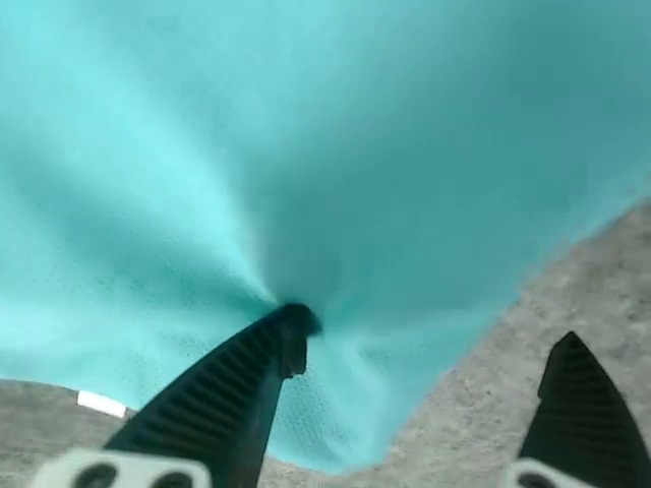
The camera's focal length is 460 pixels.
- more distant of the folded teal shirt seen at 305,154 / the grey felt tabletop seen at 488,386: the grey felt tabletop
- front-most of point 464,192, point 345,42: point 345,42
- depth at point 411,217: 4.4 inches
- point 540,371 z distance from camera: 5.9 inches
- est. distance point 411,217 to the folded teal shirt seen at 305,154: 1.2 inches
